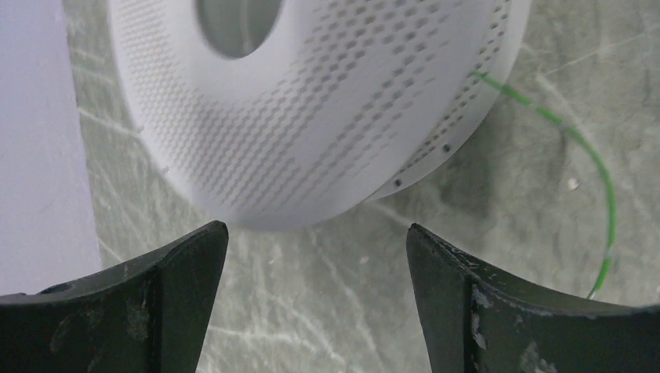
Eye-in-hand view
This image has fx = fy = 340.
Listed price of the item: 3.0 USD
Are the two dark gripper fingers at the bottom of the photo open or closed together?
The two dark gripper fingers are open, with a gap between them.
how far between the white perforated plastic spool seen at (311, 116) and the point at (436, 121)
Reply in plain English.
Straight-line distance, the white perforated plastic spool seen at (311, 116) to the point at (436, 121): 0.044 m.
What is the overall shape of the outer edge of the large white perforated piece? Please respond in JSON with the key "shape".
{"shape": "round"}
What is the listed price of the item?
The listed price of the item is 3.0 USD.
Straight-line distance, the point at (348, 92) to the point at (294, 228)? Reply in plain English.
The distance of the point at (348, 92) from the point at (294, 228) is about 0.055 m.
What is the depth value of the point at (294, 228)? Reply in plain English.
The point at (294, 228) appears at a camera distance of 0.131 m.
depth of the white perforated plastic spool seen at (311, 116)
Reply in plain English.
The z-distance from the camera to the white perforated plastic spool seen at (311, 116) is 0.120 m.
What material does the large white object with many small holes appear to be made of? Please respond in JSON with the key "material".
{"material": "plastic"}
